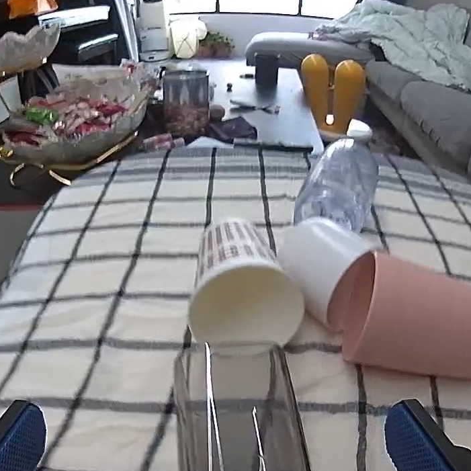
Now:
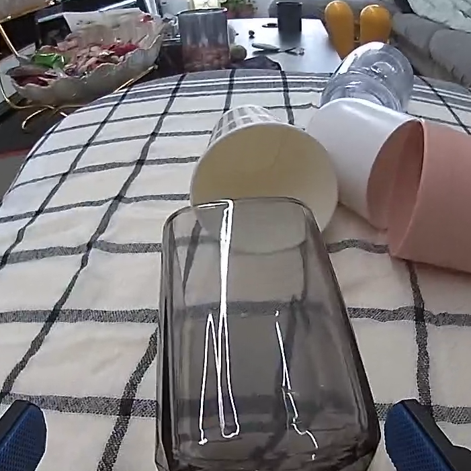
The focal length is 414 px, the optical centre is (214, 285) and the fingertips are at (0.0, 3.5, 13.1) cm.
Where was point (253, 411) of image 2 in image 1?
out of view
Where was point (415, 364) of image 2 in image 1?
[356, 447]
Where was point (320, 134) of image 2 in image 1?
[293, 255]
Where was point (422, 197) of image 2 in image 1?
[371, 318]
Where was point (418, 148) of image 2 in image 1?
[370, 277]
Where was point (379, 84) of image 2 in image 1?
[346, 192]
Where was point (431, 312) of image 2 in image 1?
[372, 405]
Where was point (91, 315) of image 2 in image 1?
[108, 405]
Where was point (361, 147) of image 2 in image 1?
[325, 271]
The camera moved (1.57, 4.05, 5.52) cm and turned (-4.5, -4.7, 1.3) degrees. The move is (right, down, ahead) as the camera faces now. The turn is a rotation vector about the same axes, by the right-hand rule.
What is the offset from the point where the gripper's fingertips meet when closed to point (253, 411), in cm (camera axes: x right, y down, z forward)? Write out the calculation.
In image 1: out of view, so can't triangulate
Depth by eye ~ 8.8 cm
Right of the camera = (x - centre x) * depth / focal length = (253 - 214) * 8.8 / 414 = 0.8 cm
Down from the camera = (y - centre y) * depth / focal length = (411 - 285) * 8.8 / 414 = 2.7 cm
Offset = (right, down, depth) - fingertips = (0.8, 2.7, 8.8) - (0.0, 3.5, 13.1) = (0.8, -0.8, -4.3) cm
Is that point where the fingertips would close? maybe
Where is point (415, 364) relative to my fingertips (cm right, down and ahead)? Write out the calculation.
In image 1: (356, 447)
Lens distortion: too large to triangulate
Depth by eye ~ 15.8 cm
Right of the camera ~ 8.5 cm
Down from the camera ~ 3.4 cm
Offset = (right, down, depth) - fingertips = (8.5, 3.4, 15.8) - (0.0, 3.5, 13.1) = (8.5, -0.1, 2.7) cm
Is that point where the fingertips would close? no
